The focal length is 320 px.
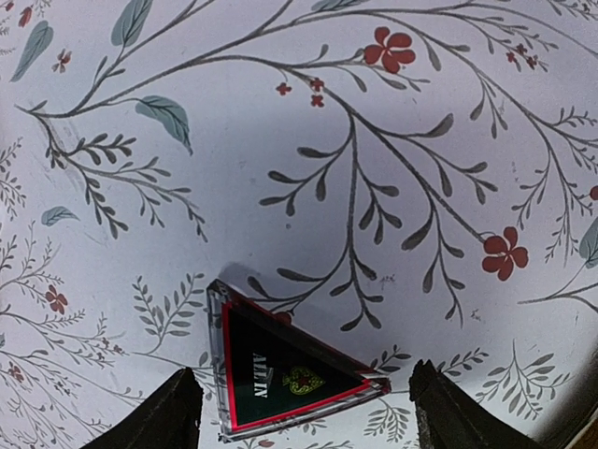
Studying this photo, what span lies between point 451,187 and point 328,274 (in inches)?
1.84

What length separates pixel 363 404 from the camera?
10.5cm

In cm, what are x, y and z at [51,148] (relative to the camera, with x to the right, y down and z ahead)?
(-10.0, -3.0, 9.9)

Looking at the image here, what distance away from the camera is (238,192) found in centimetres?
9.6

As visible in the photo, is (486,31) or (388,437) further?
(388,437)

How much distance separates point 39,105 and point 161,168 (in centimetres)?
7.2

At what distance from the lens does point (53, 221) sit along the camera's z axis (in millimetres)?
104

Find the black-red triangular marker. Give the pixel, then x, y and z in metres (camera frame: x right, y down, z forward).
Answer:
[280,379], at (-0.007, 0.054, 0.100)

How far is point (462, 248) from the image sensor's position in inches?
3.64

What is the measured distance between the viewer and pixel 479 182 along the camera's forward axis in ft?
0.29

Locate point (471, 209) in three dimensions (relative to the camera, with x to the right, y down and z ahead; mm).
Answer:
(54, -4, 90)

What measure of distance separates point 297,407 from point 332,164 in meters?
0.08

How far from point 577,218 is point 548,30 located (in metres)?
0.07

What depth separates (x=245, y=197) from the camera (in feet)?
0.31

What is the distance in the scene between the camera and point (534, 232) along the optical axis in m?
0.09

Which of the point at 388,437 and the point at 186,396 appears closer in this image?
the point at 186,396

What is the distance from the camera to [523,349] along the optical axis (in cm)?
9.6
